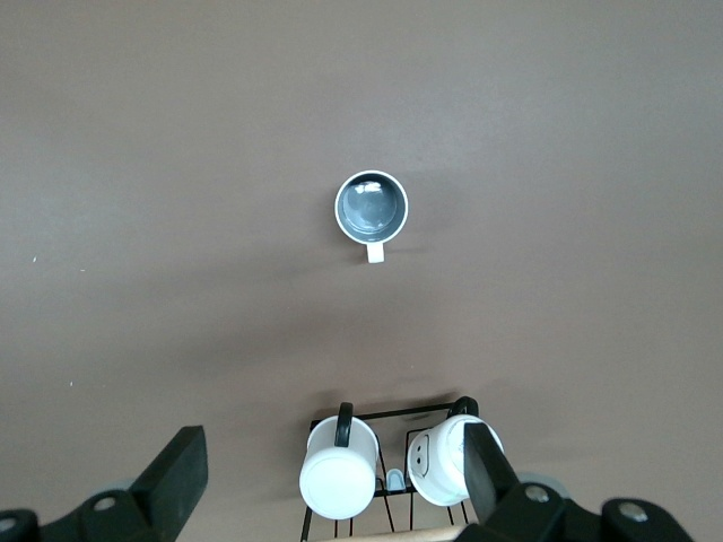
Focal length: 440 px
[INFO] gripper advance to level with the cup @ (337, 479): 308 mm
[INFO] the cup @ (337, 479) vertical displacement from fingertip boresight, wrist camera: down 212 mm
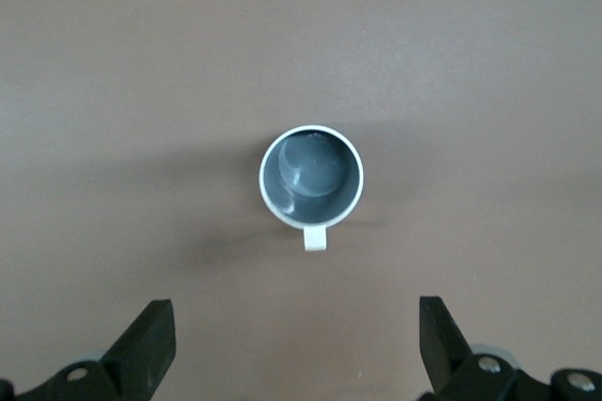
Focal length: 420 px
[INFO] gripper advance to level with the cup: 256 mm
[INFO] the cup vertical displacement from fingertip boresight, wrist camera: up 15 mm
